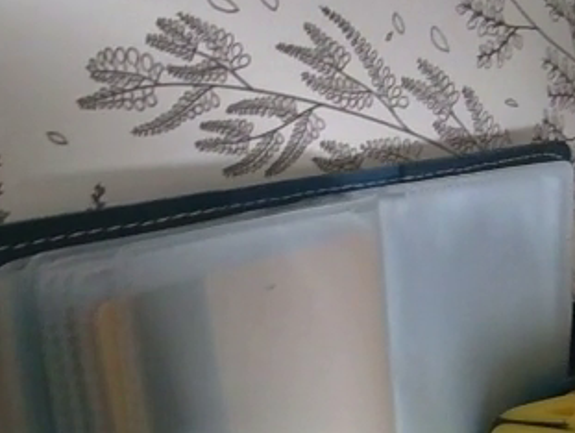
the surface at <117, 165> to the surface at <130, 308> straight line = 1 in
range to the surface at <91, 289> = 4 in
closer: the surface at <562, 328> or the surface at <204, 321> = the surface at <204, 321>
